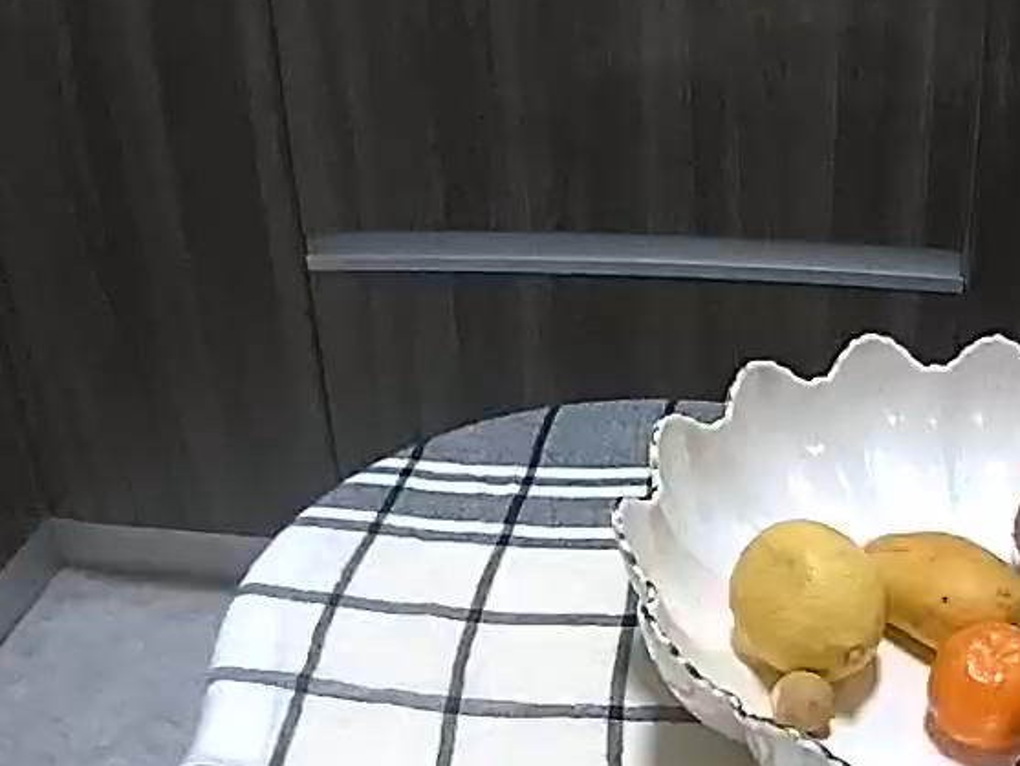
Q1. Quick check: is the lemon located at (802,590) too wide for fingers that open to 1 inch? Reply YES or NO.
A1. YES

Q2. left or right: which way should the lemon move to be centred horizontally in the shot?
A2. Left

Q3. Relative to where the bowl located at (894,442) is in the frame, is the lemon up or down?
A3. Down

